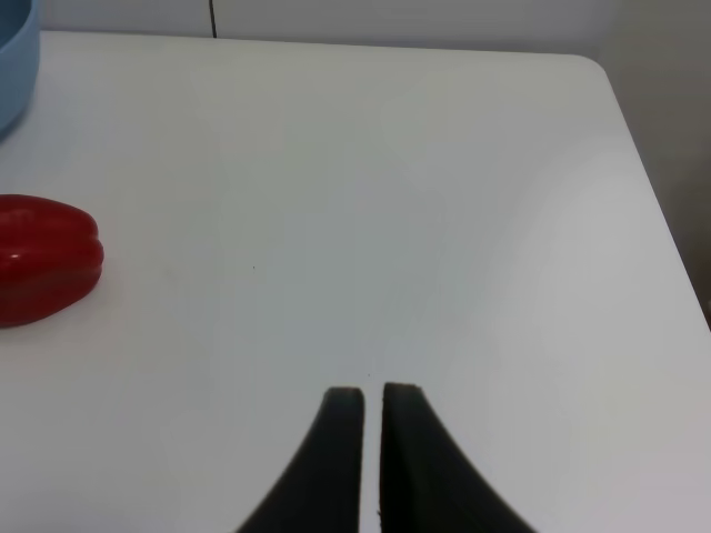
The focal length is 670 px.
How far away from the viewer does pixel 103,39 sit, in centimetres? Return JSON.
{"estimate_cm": 64.5}
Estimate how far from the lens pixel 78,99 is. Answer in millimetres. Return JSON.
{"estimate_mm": 581}
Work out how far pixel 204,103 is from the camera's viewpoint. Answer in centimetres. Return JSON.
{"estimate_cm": 58.0}
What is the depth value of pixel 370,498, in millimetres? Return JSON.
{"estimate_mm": 354}
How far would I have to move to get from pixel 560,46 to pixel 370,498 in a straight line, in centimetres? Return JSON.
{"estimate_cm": 49.4}
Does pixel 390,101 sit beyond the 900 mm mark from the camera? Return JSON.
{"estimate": false}
